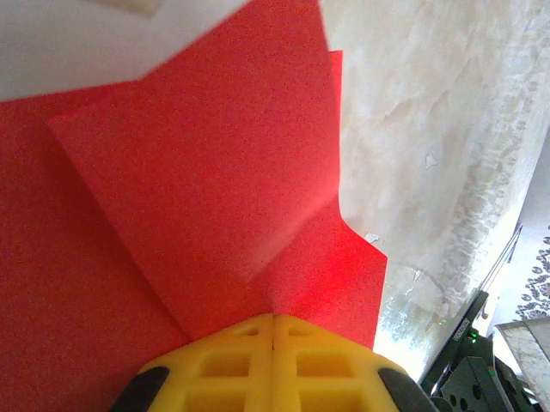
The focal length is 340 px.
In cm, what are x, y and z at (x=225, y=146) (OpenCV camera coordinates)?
(-0.8, -1.2, 6.4)

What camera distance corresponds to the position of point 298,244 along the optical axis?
9.0 cm

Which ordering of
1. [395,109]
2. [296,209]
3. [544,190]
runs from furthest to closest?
[544,190], [395,109], [296,209]

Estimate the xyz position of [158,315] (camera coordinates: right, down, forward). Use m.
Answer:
(-0.021, 0.021, 0.065)

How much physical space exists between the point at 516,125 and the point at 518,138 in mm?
34

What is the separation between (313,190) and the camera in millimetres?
88

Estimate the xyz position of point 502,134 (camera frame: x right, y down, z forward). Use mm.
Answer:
(172, -55, 247)

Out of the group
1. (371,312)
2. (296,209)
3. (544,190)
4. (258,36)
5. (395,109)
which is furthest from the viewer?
(544,190)

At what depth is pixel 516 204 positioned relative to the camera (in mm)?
445

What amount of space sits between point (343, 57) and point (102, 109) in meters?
0.060

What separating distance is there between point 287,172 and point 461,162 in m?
0.151

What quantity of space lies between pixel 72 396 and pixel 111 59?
0.182 ft

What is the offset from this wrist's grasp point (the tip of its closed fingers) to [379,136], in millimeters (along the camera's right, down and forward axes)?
(35, -58, 15)

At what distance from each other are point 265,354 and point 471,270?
12.96 inches

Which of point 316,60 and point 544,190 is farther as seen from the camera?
point 544,190

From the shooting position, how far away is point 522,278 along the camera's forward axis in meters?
0.598

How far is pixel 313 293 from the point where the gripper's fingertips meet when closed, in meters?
0.017

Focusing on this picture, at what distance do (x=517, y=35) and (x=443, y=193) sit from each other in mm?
107

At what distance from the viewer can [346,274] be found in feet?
0.371

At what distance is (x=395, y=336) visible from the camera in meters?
0.196

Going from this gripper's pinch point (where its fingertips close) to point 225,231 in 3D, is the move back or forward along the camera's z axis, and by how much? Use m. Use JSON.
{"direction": "back", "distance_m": 0.023}

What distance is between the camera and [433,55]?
121mm

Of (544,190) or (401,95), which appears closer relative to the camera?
(401,95)

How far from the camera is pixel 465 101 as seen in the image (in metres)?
0.162

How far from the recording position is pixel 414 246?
17.1 cm

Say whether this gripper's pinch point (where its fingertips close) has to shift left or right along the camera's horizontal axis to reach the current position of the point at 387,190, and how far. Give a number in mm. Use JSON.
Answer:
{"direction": "right", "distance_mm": 43}

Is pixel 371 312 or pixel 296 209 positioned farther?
pixel 371 312
